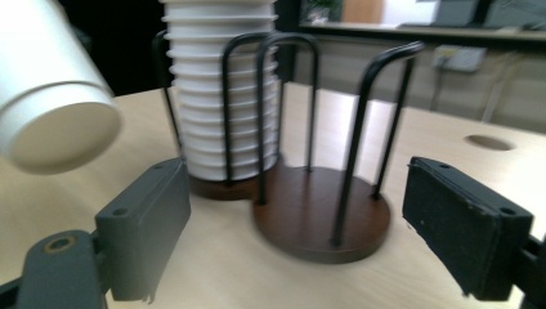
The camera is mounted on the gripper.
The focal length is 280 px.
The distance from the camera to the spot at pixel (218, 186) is 0.236 metres.
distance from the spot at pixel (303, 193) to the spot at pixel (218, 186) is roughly 0.071 metres
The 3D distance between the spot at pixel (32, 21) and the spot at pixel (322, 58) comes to 1.630 metres.
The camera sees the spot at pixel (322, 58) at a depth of 1.650 metres.
